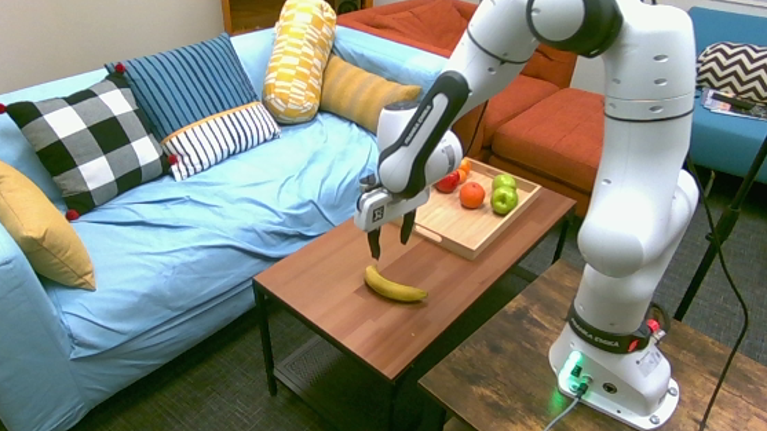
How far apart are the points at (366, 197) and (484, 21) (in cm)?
41.8
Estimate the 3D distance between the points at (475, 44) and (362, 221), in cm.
42.5
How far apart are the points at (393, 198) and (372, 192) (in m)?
0.06
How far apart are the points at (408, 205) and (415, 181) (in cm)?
23.7
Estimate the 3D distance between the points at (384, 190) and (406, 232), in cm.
16.0
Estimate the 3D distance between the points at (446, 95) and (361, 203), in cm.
31.7
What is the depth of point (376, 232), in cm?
115.2
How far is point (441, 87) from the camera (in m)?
0.86
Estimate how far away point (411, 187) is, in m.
0.95
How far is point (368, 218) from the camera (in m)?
1.10
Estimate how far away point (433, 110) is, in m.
0.88
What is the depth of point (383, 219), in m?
1.14
